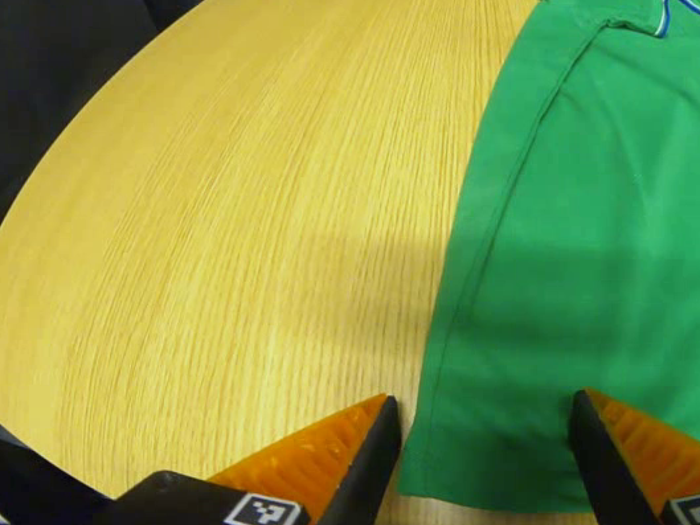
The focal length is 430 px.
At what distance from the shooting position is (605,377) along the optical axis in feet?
0.428

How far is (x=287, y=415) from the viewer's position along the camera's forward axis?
0.165 m

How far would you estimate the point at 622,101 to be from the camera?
0.193 metres

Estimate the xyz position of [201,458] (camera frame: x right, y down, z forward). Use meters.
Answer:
(-0.074, 0.097, 0.165)

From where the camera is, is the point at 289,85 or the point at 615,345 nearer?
the point at 615,345

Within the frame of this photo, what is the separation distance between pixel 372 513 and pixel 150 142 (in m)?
0.315

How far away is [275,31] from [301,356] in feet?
1.149

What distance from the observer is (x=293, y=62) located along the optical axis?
11.98 inches

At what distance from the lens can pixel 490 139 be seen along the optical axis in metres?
0.202

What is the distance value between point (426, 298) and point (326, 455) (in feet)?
0.288

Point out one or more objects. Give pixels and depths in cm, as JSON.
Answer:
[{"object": "wooden table", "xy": [217, 188], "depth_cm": 24.4}, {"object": "green shirt", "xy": [694, 214], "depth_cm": 14.6}]

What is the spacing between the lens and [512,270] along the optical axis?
0.535 ft

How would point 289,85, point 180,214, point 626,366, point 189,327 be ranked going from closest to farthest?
point 626,366
point 189,327
point 180,214
point 289,85

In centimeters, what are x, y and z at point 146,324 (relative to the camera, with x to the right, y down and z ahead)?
(-11.2, 3.7, 20.8)

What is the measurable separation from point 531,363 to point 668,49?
0.283m

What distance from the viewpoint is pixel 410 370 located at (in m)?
0.160

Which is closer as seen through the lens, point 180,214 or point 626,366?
point 626,366

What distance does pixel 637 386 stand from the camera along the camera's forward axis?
124mm
